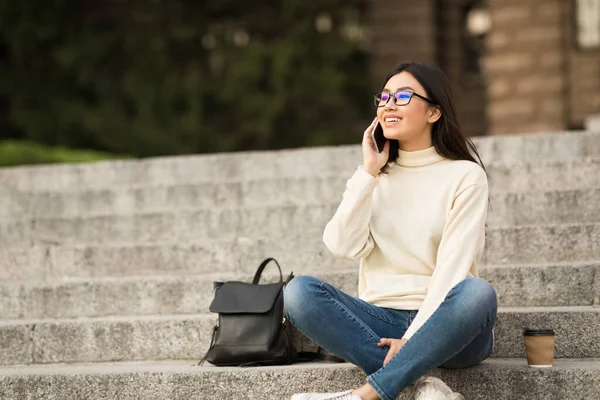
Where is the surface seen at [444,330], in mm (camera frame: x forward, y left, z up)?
(7129, -542, -489)

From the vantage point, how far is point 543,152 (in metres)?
13.9

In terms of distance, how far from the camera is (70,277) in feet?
37.5

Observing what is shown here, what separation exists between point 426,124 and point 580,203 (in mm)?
2982

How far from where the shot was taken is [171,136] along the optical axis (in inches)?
1164

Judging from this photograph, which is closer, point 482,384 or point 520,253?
point 482,384

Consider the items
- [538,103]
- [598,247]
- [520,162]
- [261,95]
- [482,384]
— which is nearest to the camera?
[482,384]

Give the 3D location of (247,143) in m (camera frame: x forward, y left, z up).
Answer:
(30.69, 0.85, 0.91)

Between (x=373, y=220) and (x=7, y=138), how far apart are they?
25088mm

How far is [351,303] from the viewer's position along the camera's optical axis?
25.8ft

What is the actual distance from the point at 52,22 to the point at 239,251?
20.3 meters

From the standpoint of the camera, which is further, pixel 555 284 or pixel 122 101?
pixel 122 101

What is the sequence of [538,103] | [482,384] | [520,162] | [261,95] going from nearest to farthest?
1. [482,384]
2. [520,162]
3. [538,103]
4. [261,95]

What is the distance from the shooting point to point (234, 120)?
30.8 metres

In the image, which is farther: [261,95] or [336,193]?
[261,95]

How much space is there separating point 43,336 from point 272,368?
6.14 ft

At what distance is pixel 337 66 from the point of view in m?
30.4

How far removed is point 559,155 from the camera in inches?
547

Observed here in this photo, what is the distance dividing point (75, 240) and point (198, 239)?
1170 mm

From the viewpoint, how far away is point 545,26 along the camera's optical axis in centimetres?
2370

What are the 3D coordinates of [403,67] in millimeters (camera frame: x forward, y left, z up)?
(8297, -451, 578)

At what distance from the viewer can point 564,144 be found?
45.8 ft

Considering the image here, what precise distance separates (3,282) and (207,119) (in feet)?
63.1
